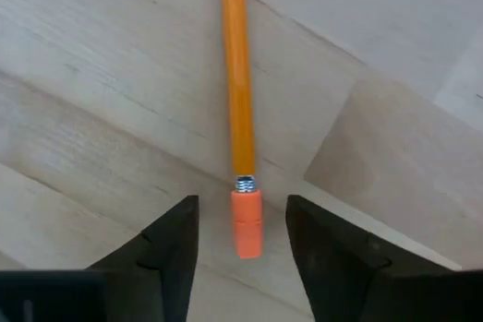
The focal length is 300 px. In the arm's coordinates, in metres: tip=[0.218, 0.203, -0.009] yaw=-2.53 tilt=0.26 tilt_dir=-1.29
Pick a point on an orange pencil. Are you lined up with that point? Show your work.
Orange pencil: at (237, 91)
Going straight down, the gripper lands at: (240, 210)
Gap right in the image ≈ -0.001 m
Gap up in the image ≈ 0.042 m
Image right, in the arm's axes = (cos(yaw), sin(yaw)) = (cos(-2.53), sin(-2.53)) = (-0.819, -0.574)
Image up, in the arm's axes = (-sin(yaw), cos(yaw)) = (0.574, -0.819)
Move = gap right × image right + gap up × image up = -0.001 × (-0.819, -0.574) + 0.042 × (0.574, -0.819) = (0.025, -0.034) m
Goal = tip + move = (0.218, 0.203) + (0.025, -0.034) = (0.243, 0.169) m
Distance to move = √(0.025² + (-0.034)²) = 0.042 m
Lined up (within 0.02 m)? 0.042 ≥ 0.02, so no
